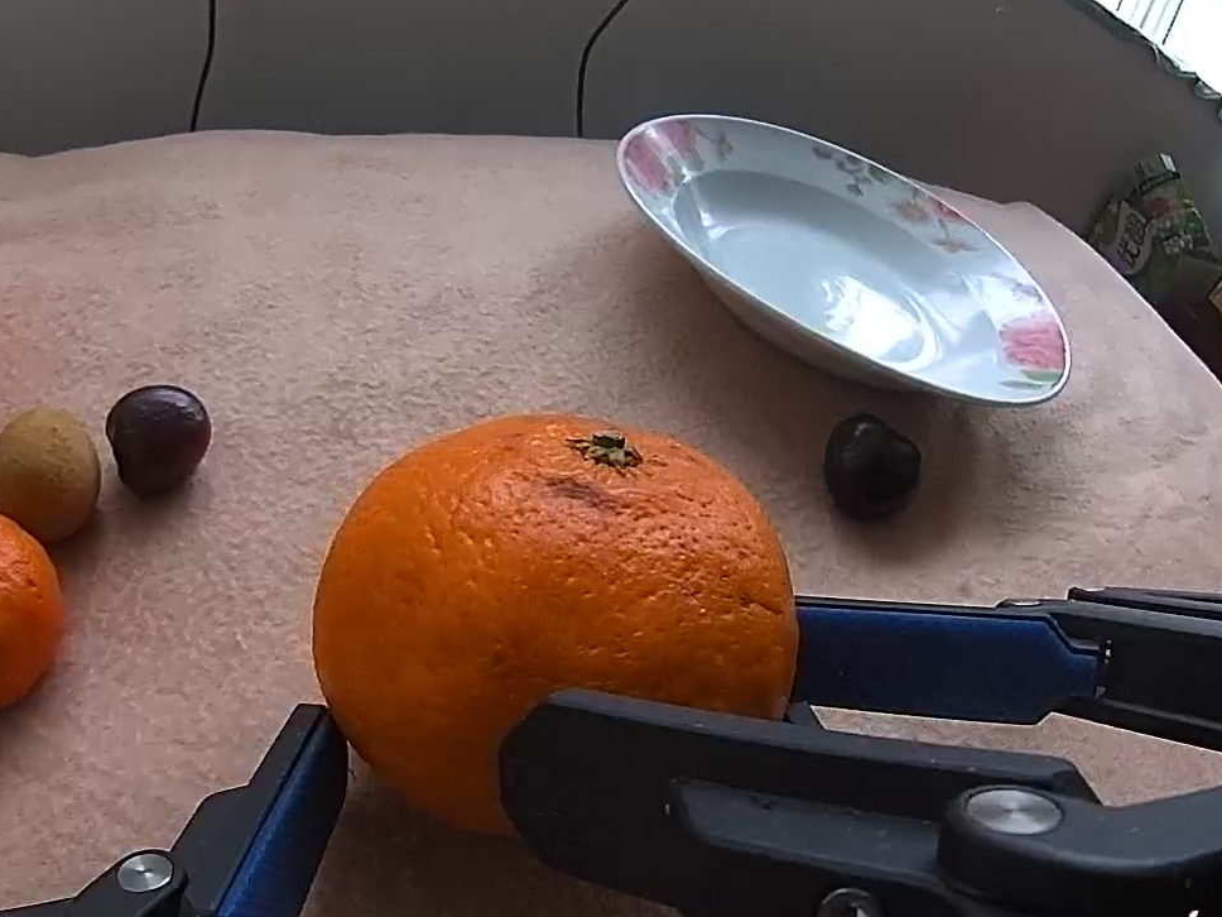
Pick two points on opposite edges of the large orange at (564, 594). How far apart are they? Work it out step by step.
True size ≈ 6.6 cm
Opposite edges: (325, 697), (764, 510)
Size in the image = √((764 − 325)² + (697 − 510)²) = 477 px
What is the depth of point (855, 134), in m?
0.534
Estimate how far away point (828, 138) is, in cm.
52.9
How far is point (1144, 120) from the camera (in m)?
0.598
